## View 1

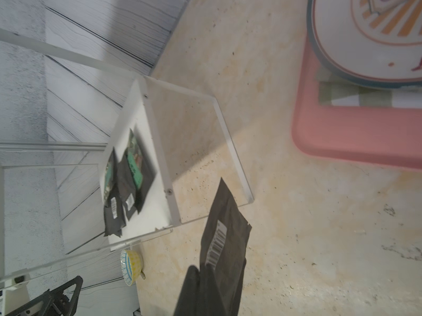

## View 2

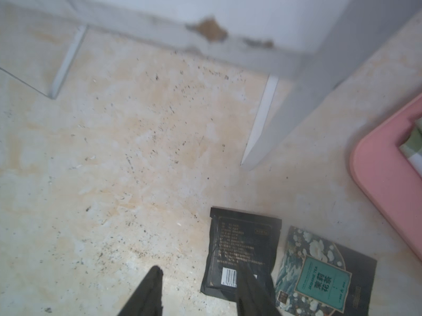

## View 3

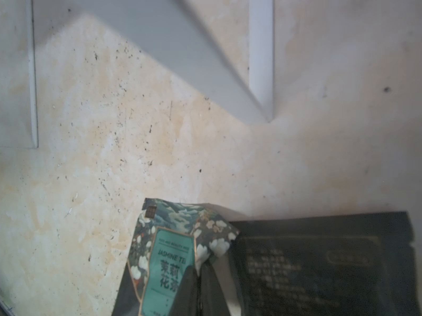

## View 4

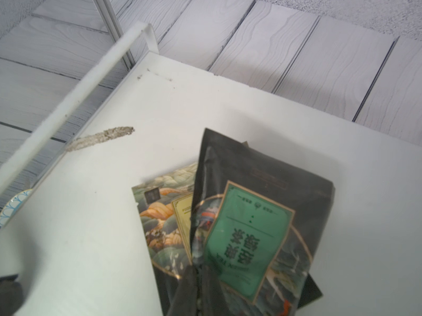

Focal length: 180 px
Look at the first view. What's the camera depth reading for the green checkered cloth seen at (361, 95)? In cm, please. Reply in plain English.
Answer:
It's roughly 19.8 cm from the lens.
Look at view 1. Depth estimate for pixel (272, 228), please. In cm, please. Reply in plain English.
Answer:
27.5 cm, roughly.
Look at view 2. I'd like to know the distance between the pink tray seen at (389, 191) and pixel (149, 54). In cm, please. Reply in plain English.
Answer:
Best guess: 31.6 cm.
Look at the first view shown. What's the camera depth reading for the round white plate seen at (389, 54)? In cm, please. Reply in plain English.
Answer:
That's 17.7 cm.
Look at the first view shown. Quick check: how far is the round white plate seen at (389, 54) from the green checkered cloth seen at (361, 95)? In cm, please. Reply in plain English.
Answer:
Best guess: 3.5 cm.
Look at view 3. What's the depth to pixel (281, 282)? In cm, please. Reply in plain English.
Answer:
It's roughly 8.4 cm from the lens.
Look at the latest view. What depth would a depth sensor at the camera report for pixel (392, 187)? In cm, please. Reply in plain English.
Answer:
I'd estimate 11.9 cm.
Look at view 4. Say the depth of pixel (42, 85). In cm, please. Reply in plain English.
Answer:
I'd estimate 44.1 cm.
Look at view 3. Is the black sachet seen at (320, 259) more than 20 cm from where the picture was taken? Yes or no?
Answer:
No.
